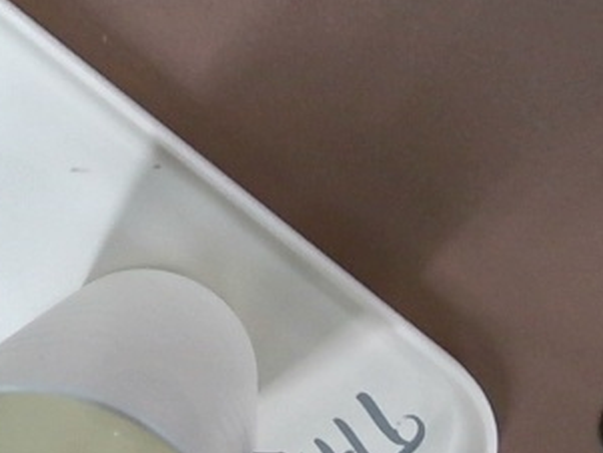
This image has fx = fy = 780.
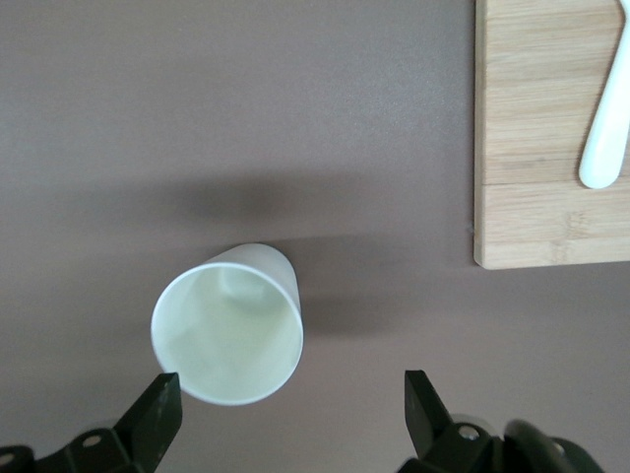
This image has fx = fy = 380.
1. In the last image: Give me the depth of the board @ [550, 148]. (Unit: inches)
Maybe 8.9 inches.
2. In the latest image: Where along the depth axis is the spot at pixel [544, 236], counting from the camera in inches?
It's 9.4 inches away.
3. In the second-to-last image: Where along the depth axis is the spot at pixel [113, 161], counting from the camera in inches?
Roughly 7.9 inches from the viewpoint.
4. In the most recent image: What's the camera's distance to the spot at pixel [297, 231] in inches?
Its depth is about 10.1 inches.
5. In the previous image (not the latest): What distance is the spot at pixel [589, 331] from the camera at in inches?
Roughly 8.5 inches from the viewpoint.
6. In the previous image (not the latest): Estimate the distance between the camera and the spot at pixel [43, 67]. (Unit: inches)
It's 7.6 inches away.
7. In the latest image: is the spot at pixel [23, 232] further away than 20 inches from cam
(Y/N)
N
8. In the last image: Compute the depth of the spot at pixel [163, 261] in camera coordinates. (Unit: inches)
Maybe 10.3 inches.
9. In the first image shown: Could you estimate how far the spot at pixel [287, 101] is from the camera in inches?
Roughly 7.8 inches.
